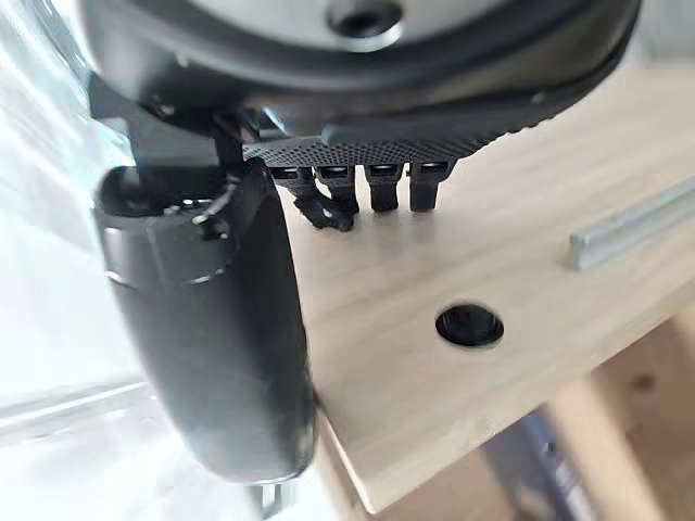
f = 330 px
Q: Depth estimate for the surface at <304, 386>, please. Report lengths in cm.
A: 7.6 cm
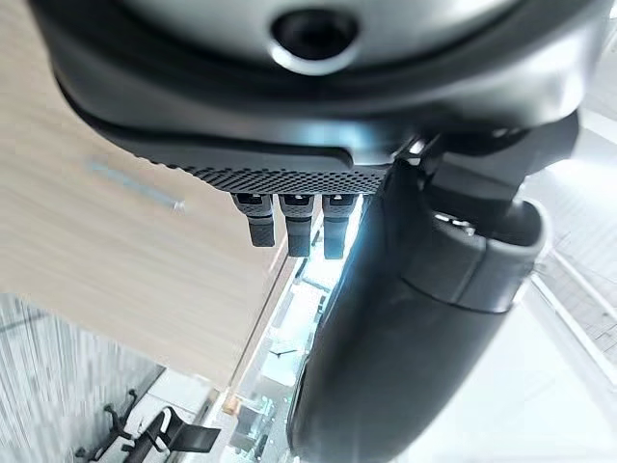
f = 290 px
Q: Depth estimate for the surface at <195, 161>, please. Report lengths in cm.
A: 7.0 cm
